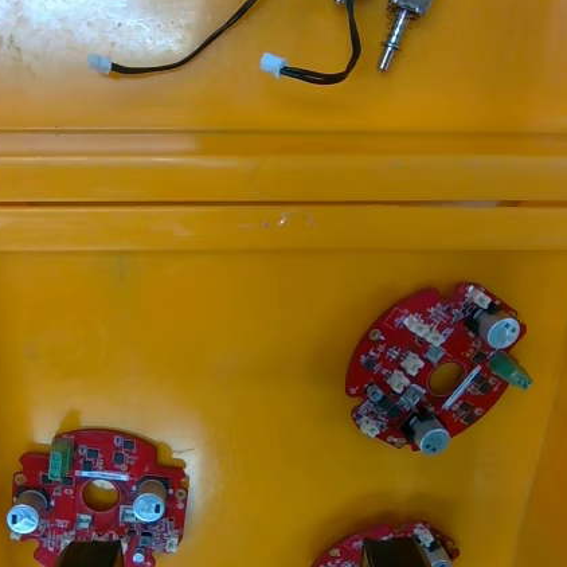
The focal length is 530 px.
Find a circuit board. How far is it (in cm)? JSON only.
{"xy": [121, 461], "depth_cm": 27.6}
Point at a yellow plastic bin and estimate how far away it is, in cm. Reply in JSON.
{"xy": [218, 264], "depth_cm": 24.5}
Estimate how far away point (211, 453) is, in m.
0.28
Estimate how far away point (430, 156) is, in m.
0.17
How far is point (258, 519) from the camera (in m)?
0.30
